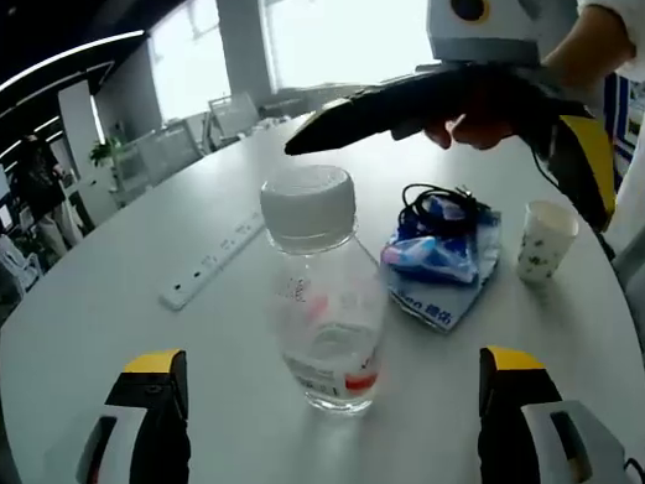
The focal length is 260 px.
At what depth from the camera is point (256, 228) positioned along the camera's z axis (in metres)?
0.42

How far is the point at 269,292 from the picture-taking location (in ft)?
0.96

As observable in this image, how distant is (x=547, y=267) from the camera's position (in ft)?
0.67

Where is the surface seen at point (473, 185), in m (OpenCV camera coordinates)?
(0.298, -0.112, 0.450)

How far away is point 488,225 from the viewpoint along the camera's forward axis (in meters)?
0.31

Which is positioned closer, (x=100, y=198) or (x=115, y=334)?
(x=115, y=334)

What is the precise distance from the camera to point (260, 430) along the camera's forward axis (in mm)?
165

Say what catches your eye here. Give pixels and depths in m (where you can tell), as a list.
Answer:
- white round table [89, 333]
- white power strip [216, 261]: 0.357 m
- clear plastic bottle [324, 308]
- paper cup [546, 240]: 0.192 m

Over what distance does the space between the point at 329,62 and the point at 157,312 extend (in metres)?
2.56

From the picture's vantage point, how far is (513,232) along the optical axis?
31.5 centimetres

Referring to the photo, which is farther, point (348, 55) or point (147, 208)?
point (348, 55)

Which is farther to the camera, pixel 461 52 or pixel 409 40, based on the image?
pixel 409 40

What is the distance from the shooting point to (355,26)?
1.76 metres

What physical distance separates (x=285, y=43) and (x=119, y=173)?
1982mm

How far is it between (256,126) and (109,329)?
2001mm

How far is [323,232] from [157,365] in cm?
8.4

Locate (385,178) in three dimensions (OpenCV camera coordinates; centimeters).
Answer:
(12.7, -12.7, 50.9)

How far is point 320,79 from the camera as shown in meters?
2.23
